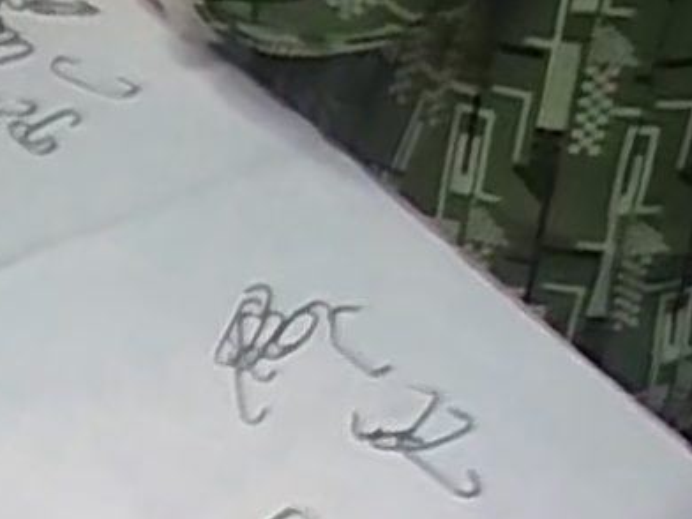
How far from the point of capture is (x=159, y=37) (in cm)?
73.5

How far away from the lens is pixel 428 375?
0.581 m

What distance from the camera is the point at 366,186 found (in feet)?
2.194

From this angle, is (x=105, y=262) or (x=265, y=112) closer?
(x=105, y=262)

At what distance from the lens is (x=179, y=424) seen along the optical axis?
1.783ft

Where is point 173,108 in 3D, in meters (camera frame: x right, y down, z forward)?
(-0.089, -0.078, 0.691)

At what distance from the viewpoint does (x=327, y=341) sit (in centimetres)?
59.0

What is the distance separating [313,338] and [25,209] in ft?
0.496

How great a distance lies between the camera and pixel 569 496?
1.827 feet

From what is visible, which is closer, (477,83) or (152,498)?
(152,498)

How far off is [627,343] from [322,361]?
0.655 feet

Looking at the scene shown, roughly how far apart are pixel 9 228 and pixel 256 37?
6.04 inches

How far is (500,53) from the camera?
0.626m

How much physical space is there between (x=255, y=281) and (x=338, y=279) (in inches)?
1.49

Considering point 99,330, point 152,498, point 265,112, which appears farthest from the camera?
point 265,112

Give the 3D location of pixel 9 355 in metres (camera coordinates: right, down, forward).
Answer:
(-0.140, 0.040, 0.553)

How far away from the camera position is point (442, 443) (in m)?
0.558

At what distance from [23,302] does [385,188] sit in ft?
0.646

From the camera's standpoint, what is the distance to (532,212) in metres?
0.670

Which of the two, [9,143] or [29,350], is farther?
[9,143]

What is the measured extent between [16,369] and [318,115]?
10.65 inches

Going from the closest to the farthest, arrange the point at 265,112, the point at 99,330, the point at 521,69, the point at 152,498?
the point at 152,498 < the point at 99,330 < the point at 521,69 < the point at 265,112

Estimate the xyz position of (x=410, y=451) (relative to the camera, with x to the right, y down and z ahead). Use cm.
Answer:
(2.6, 7.8, 55.3)
